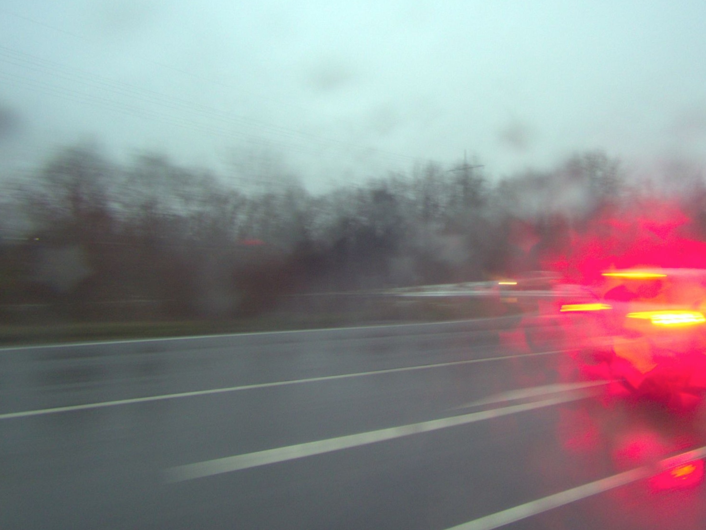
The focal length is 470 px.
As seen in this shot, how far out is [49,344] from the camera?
26.9 feet

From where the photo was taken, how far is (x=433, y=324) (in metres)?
9.72

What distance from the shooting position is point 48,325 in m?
9.35

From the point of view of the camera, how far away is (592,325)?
5759mm

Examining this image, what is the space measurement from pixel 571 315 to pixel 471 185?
145 feet

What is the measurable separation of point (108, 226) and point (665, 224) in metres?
54.6

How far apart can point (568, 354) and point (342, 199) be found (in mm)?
44270

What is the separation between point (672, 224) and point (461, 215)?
2410 centimetres

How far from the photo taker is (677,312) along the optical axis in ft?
16.9

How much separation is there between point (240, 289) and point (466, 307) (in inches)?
289

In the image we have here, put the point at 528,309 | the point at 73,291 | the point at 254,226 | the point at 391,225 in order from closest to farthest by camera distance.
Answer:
the point at 528,309, the point at 73,291, the point at 254,226, the point at 391,225

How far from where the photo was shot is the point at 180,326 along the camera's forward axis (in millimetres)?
9765

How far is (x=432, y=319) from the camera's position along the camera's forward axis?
11.6 m

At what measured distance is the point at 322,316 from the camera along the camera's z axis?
11.6 m

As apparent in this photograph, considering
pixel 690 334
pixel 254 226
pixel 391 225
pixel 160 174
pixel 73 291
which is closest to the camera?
pixel 690 334

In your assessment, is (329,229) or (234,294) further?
(329,229)

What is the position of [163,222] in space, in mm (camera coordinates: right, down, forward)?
(-7524, -1621, 19536)

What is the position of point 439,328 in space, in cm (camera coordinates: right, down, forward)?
(176, 123, 941)

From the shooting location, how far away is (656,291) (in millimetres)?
5229

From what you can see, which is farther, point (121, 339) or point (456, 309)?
point (456, 309)

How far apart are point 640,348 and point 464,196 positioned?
4453 centimetres

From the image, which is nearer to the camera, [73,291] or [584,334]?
[584,334]

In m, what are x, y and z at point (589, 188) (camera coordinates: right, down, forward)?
(27.45, -8.55, 52.27)
